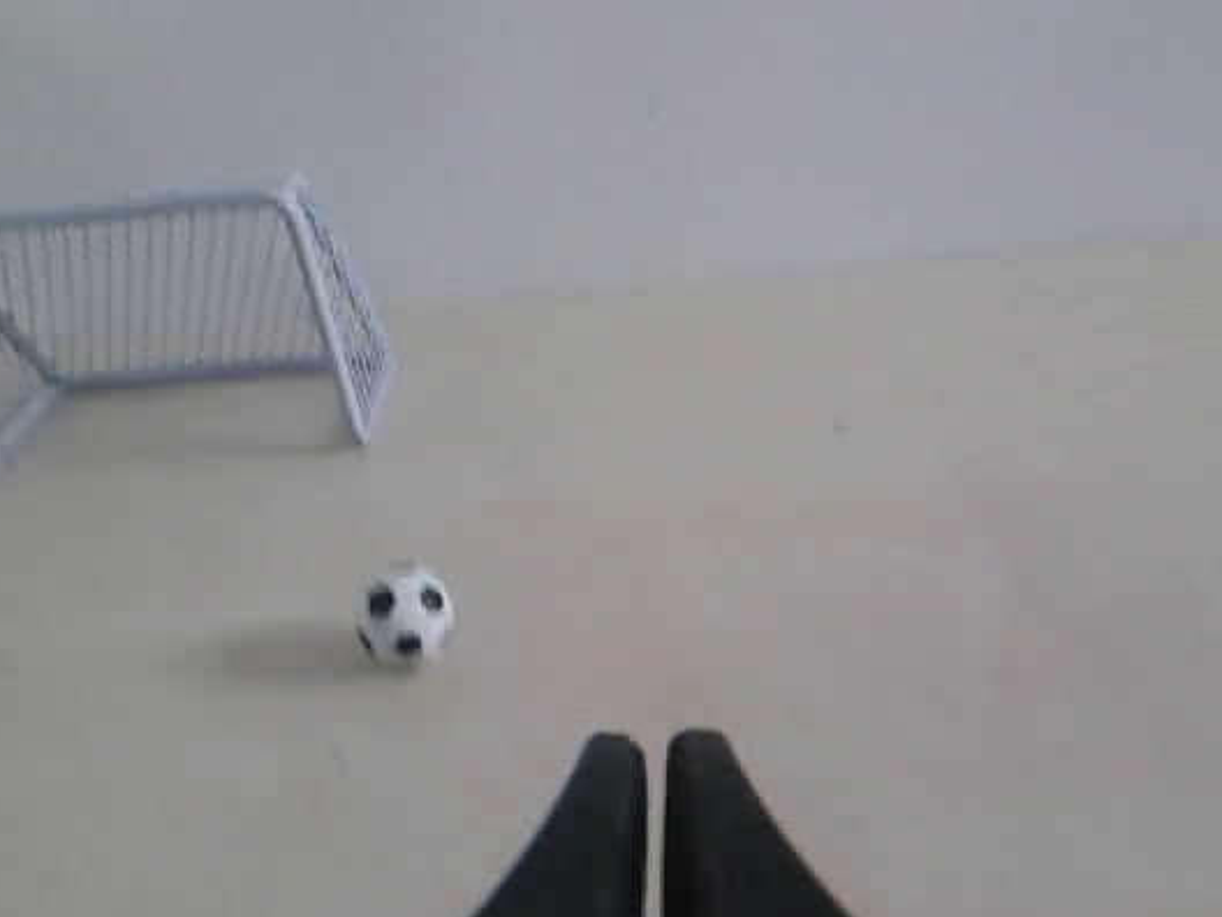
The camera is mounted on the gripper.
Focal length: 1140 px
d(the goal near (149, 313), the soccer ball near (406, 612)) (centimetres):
34.1
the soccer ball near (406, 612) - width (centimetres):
3.7
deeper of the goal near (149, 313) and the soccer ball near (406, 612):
goal
